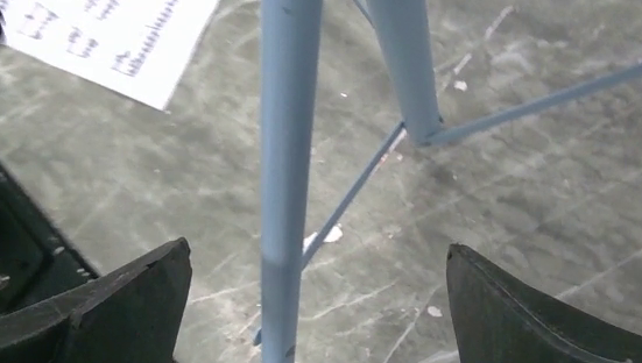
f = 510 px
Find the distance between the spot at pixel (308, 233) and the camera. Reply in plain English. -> The z-distance from the camera to the spot at pixel (308, 233) is 32.5 centimeters.
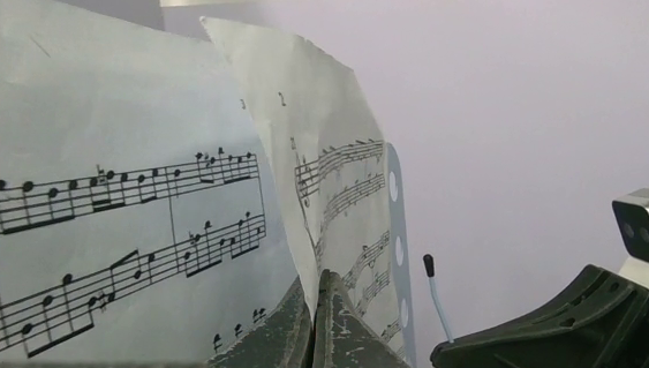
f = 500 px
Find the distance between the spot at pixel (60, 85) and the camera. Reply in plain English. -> The z-distance from the camera to the spot at pixel (60, 85) is 10.6 centimeters.
